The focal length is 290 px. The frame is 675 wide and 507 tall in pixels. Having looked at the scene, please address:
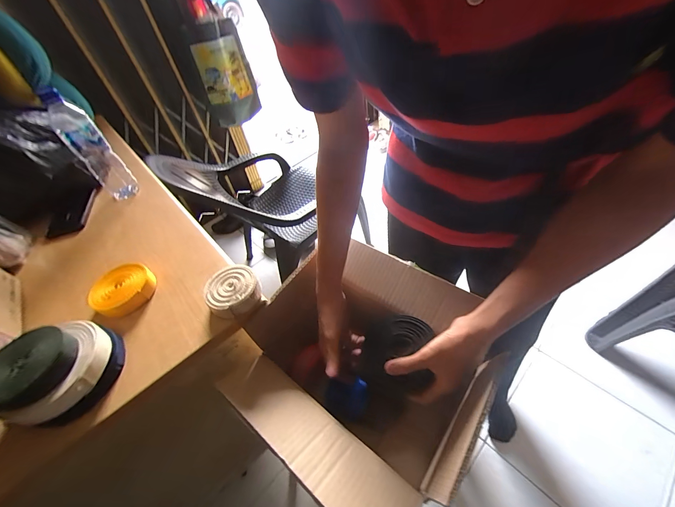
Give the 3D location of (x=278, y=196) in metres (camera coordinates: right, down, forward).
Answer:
(-0.287, -0.277, 1.380)

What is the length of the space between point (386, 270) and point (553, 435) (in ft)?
2.924

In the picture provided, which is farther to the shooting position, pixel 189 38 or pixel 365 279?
pixel 189 38

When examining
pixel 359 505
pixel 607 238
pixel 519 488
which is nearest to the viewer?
pixel 607 238

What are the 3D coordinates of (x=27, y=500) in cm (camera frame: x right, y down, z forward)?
(-36.8, 29.2, 33.8)

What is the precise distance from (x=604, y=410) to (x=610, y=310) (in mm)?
331

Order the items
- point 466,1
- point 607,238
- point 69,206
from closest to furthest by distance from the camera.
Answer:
point 466,1 < point 607,238 < point 69,206

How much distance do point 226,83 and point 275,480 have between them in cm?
164.6

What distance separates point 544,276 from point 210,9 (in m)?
1.659

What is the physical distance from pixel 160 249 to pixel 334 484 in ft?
1.654

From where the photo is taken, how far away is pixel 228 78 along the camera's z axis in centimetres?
139.8

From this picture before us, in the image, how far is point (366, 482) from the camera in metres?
0.334

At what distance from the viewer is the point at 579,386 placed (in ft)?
3.164

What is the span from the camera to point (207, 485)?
2.206ft

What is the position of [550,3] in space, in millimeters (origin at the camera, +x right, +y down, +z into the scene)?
(114, -134, 153)

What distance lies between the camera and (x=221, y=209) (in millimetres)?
1862

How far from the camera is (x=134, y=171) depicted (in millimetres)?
691

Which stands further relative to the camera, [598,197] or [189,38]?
[189,38]

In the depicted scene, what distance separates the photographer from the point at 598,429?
2.898ft

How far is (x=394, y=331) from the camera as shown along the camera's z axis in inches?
15.86

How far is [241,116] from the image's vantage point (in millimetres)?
1546

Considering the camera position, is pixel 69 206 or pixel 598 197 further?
pixel 69 206

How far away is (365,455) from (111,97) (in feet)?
5.240
